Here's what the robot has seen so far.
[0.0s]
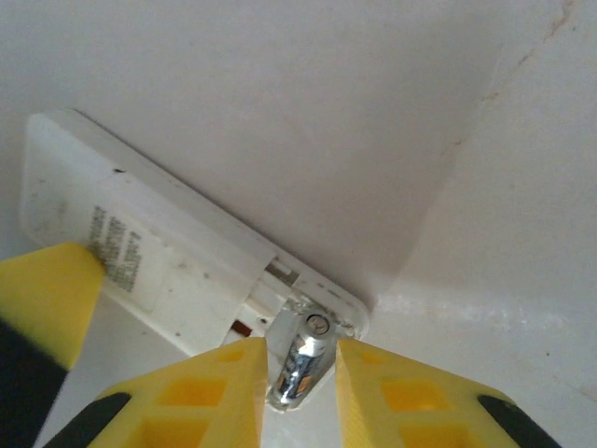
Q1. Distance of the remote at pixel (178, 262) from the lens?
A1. 4.4 in.

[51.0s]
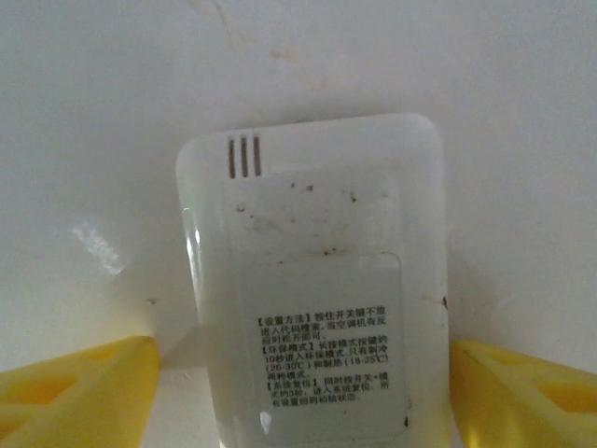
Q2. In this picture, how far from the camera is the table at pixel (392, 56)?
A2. 3.2 in.

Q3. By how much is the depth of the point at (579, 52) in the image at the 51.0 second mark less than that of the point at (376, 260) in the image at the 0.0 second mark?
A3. 1.1 in.

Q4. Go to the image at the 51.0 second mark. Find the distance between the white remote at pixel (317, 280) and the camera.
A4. 2.9 in.

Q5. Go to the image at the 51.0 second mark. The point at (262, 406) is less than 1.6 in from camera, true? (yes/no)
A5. No.

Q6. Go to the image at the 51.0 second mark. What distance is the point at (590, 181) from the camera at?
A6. 3.3 in.

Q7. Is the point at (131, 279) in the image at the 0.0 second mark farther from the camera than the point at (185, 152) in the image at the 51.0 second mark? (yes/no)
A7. Yes.

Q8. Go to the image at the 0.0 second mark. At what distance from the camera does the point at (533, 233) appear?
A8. 3.6 in.

